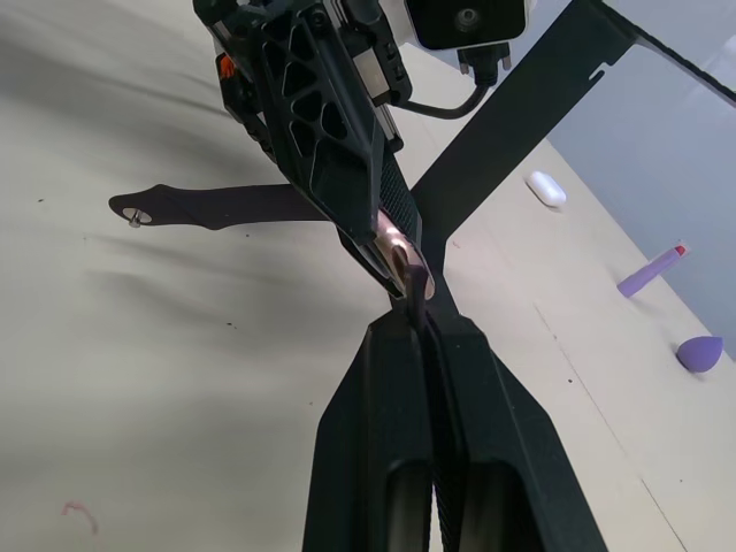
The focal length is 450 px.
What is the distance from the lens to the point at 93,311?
0.168 m

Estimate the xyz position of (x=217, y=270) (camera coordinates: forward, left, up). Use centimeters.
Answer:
(20.9, 7.0, 0.0)

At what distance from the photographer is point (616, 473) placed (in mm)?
275

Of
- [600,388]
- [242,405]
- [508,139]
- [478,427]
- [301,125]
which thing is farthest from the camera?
[600,388]

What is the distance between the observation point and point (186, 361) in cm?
17.4

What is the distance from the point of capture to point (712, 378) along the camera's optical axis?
46.8 cm

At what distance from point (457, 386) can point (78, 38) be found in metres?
0.312

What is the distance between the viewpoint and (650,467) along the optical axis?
0.977 feet

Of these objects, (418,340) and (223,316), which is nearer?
(418,340)

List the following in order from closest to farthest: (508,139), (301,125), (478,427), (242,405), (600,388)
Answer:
(478,427) → (301,125) → (242,405) → (508,139) → (600,388)

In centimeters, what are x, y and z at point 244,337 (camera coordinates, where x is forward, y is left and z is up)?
(19.4, 5.4, -2.8)

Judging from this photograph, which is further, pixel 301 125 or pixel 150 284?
pixel 150 284

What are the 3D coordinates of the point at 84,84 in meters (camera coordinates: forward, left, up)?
(0.243, 0.156, 0.102)

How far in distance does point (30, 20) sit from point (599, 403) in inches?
16.87

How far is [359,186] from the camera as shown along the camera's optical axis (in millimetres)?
106

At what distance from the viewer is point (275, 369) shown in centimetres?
19.2

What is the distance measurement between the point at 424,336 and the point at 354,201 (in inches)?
1.53

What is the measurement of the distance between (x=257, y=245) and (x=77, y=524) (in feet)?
0.451

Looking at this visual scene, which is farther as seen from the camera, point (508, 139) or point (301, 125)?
point (508, 139)

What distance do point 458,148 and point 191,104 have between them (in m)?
0.168

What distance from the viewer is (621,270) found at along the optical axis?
0.531 metres

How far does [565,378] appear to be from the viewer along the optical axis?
0.311 metres

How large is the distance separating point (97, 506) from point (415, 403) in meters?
0.121
